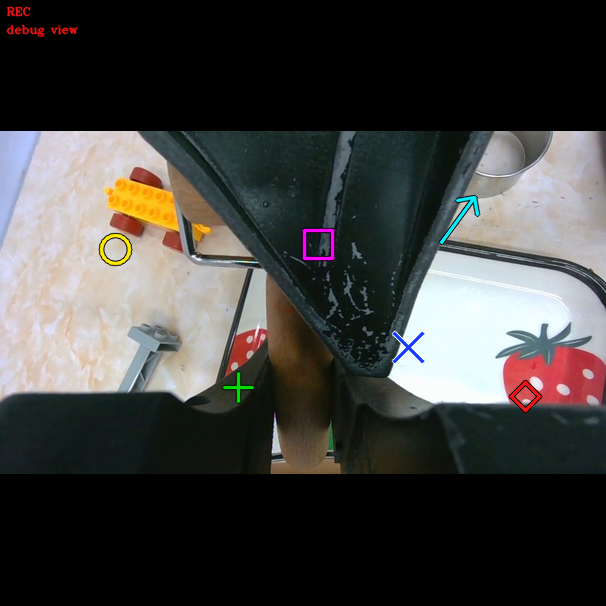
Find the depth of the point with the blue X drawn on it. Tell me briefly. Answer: 239 millimeters, roughly.
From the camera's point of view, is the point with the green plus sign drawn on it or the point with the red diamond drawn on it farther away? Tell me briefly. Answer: The point with the red diamond drawn on it is farther.
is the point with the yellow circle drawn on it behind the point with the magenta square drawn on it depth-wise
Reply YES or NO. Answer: YES
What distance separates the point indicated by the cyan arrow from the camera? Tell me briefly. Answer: I'd estimate 246 millimeters.
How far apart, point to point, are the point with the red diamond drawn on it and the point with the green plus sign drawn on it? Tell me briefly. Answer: approx 222 millimeters
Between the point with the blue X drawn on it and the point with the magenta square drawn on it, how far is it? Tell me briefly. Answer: About 194 millimeters.
